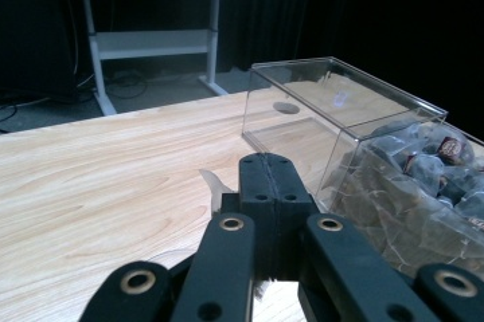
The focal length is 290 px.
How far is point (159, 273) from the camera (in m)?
0.058
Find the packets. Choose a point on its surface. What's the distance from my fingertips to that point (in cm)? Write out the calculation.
Where the fingertips would meet: at (258, 180), depth ≈ 11.4 cm
Packets: at (433, 181), depth ≈ 26.1 cm
Ahead = object depth − fingertip depth = 26.1 − 11.4 = 14.7 cm
Right of the fingertips ≈ 17.0 cm
Down from the fingertips ≈ 1.1 cm
Distance = √(ahead² + right² + down²) = √(14.7² + 17.0² + 1.1²) = 22.5 cm
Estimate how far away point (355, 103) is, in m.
0.433
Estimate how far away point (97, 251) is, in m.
0.267
